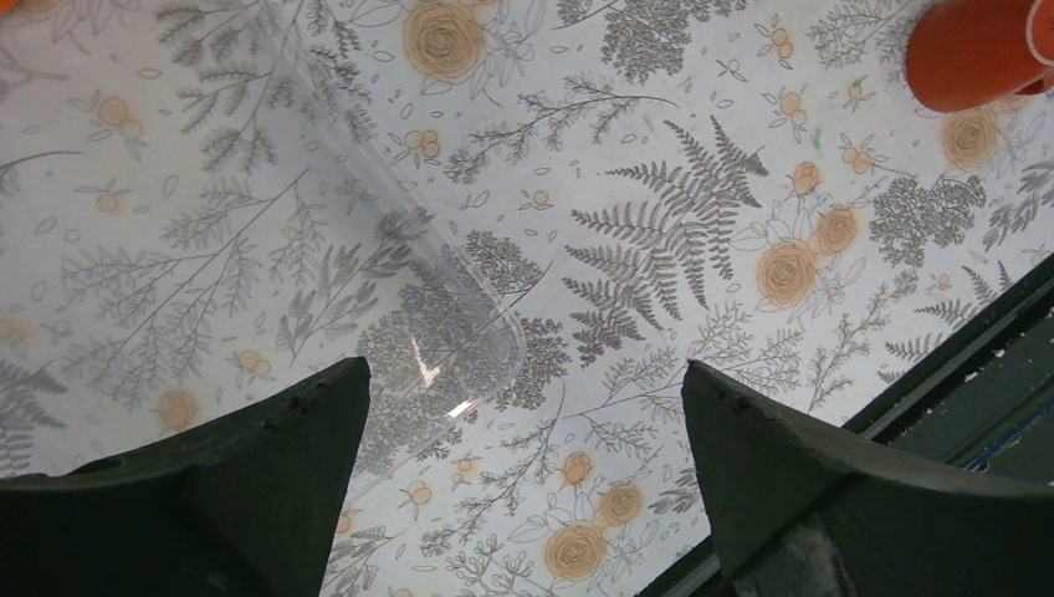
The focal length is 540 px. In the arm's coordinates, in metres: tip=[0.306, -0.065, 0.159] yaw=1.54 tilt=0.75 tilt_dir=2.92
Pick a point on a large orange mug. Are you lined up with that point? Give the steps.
Large orange mug: pixel (982, 40)
Where the gripper would land if lowered vertically: (477, 301)
Error right in the picture ~ 0.264 m
Error up in the picture ~ 0.138 m
Picture right, in the arm's axes = (cos(yaw), sin(yaw)) = (cos(1.54), sin(1.54)) = (0.031, 1.000)
Picture up, in the arm's axes = (-sin(yaw), cos(yaw)) = (-1.000, 0.031)
Move = error right * picture right + error up * picture up = 0.264 * (0.031, 1.000) + 0.138 * (-1.000, 0.031) = (-0.130, 0.268) m
Target = tip + move = (0.306, -0.065) + (-0.130, 0.268) = (0.176, 0.203) m
Length of the move = sqrt((-0.130)**2 + 0.268**2) = 0.298 m
Lined up (within 0.02 m)? 0.298 >= 0.02, so no
